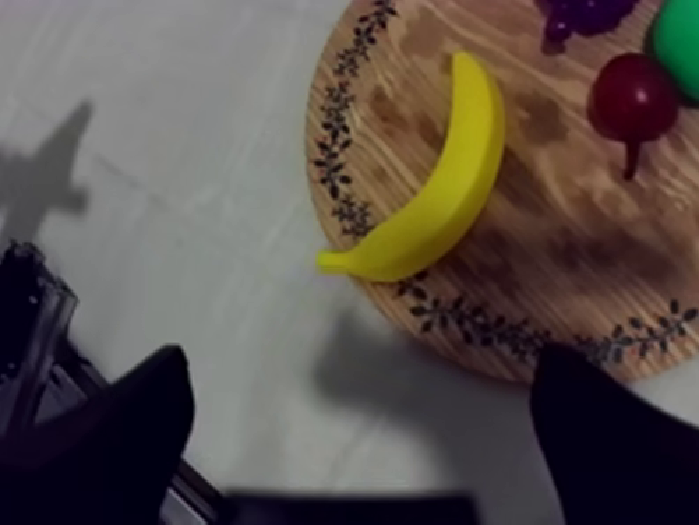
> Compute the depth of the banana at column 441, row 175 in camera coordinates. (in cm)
roughly 26.9 centimeters
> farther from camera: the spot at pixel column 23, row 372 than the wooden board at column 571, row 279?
yes
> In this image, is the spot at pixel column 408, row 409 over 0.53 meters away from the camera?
no
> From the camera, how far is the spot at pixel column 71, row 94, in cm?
roughly 45.3 centimeters
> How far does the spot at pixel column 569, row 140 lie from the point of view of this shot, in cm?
roughly 28.1 centimeters
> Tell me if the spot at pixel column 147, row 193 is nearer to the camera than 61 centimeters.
yes
